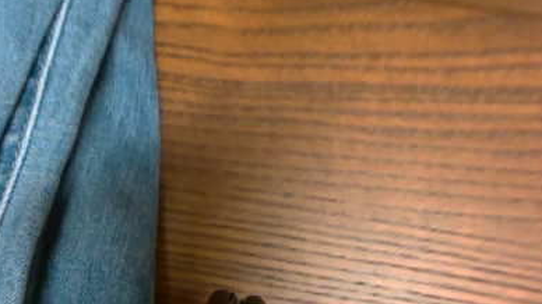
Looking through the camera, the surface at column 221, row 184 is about 16 cm away.
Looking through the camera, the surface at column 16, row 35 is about 15 cm away.
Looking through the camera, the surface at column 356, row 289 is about 15 cm away.
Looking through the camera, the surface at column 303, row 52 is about 17 cm away.
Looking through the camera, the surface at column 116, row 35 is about 17 cm away.
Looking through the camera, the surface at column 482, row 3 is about 17 cm away.
